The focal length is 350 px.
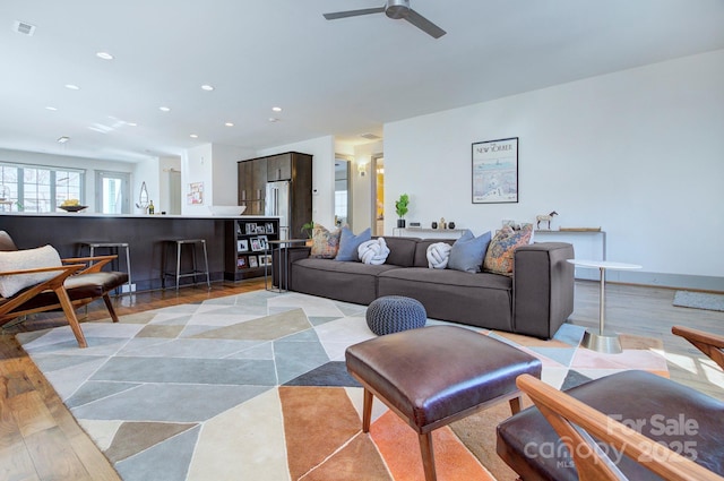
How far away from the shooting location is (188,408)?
1.67 metres

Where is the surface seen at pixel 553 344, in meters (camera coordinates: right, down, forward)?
(1.37, 0.74, 2.49)

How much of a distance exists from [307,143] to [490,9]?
548 cm

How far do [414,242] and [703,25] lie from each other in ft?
11.7

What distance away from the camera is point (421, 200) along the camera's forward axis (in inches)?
251

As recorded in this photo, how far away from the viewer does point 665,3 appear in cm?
309

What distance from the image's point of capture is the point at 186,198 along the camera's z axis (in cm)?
939

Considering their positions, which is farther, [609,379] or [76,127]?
[76,127]

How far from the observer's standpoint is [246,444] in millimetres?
1391

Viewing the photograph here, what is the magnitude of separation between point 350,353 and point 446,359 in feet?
1.28

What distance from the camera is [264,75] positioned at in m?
4.50

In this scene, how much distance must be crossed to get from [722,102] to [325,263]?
493cm

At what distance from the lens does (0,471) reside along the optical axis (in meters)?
1.25

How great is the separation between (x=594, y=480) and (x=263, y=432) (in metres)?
1.22

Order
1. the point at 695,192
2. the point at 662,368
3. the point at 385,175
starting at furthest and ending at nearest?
the point at 385,175, the point at 695,192, the point at 662,368

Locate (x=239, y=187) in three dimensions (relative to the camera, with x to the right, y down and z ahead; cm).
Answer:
(-311, -135, 886)

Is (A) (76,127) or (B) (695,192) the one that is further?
(A) (76,127)

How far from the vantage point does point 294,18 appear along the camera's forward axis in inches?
127

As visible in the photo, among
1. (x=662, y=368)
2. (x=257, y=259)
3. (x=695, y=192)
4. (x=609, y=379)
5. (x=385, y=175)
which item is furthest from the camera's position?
(x=385, y=175)

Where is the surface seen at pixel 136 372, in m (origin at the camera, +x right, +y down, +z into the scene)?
(-1.33, 0.78, 2.06)

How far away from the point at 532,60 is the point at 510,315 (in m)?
3.16

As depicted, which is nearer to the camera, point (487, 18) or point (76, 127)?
point (487, 18)

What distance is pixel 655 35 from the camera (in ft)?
11.9
